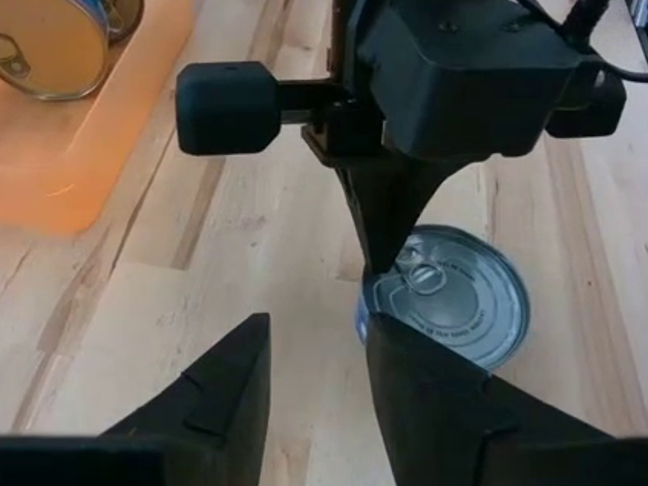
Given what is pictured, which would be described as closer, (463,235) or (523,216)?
(463,235)

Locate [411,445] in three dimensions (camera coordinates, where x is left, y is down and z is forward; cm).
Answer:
(-1.4, 3.4, 8.4)

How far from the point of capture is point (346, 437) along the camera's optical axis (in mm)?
244

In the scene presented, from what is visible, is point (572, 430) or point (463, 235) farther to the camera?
point (463, 235)

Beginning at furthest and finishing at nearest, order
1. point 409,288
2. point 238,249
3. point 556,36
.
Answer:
point 238,249 → point 409,288 → point 556,36

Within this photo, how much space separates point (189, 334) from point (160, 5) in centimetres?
23.0

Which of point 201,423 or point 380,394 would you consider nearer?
point 201,423

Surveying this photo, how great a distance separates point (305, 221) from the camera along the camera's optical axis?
0.316 meters

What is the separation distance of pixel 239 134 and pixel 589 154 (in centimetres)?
29.1

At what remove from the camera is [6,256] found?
0.280m

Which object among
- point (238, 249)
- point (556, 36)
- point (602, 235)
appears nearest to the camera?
point (556, 36)

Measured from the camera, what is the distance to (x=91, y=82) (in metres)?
0.351

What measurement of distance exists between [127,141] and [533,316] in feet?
0.902

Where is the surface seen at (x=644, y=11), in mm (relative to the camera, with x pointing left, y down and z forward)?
(-287, -209, 473)

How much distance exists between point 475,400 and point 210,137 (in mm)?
143

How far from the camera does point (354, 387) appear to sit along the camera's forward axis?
0.849 ft

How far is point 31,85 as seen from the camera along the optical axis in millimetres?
344

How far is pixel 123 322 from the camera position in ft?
0.869

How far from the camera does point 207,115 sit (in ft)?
0.583

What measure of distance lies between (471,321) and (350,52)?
5.62 inches

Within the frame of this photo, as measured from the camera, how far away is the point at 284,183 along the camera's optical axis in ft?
1.089

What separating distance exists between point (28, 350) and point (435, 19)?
0.249m

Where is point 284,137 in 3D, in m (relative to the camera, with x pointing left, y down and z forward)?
(0.029, -0.076, 0.356)
